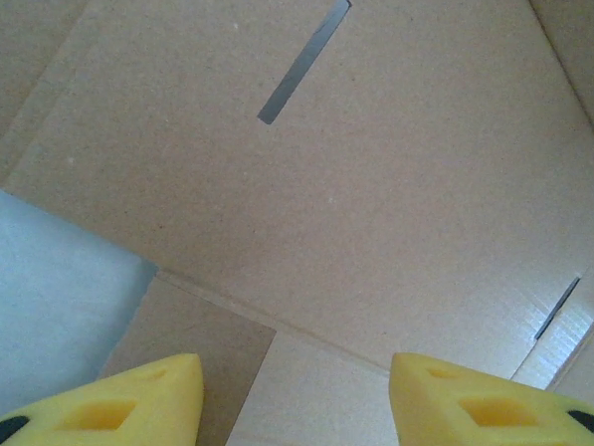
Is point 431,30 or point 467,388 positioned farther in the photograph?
point 431,30

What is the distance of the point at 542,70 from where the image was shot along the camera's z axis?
0.507 ft

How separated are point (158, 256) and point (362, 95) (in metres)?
0.078

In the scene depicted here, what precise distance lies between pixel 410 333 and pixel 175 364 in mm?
109

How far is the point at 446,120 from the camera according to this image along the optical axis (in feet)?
0.459

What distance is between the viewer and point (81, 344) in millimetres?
111

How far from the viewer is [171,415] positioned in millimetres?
71

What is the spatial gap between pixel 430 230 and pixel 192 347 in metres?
0.098

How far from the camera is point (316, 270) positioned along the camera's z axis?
0.133 metres

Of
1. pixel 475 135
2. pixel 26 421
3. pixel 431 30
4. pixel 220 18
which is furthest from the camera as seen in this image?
pixel 475 135

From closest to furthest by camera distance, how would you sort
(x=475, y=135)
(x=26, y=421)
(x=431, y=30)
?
1. (x=26, y=421)
2. (x=431, y=30)
3. (x=475, y=135)

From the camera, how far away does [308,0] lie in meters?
0.108

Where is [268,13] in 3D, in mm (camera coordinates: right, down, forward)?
(-8, -56, 104)

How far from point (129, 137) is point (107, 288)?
0.046 meters

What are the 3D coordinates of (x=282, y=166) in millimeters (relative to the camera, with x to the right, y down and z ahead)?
(-4, -17, 118)

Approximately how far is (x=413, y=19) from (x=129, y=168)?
0.318 ft

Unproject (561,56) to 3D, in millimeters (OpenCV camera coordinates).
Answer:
(104, -66, 154)

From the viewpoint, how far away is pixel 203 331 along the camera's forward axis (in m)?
0.104

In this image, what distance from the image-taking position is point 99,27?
0.297 feet

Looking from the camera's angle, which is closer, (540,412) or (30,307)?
(540,412)

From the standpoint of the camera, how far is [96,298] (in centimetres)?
11.2

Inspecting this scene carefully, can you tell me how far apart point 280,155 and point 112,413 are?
0.077m
